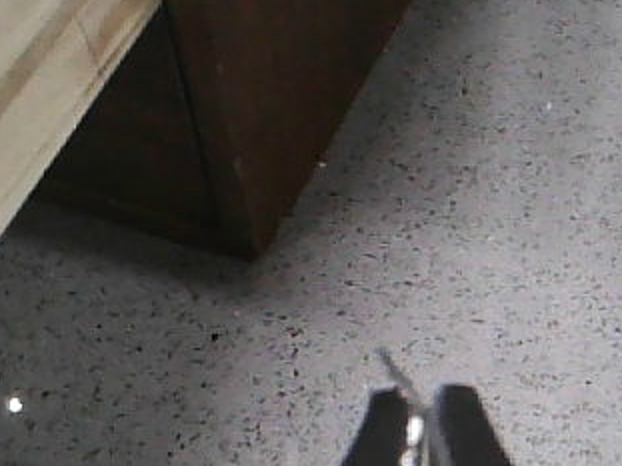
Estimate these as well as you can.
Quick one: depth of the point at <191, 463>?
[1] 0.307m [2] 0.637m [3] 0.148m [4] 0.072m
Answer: [1]
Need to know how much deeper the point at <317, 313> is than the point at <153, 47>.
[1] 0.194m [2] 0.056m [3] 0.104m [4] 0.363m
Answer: [2]
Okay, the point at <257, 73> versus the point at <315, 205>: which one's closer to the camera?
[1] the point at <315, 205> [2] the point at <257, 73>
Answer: [2]
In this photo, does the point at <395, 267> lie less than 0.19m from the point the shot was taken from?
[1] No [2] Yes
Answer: [1]
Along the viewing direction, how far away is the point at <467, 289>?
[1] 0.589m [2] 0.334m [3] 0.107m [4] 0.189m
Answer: [2]
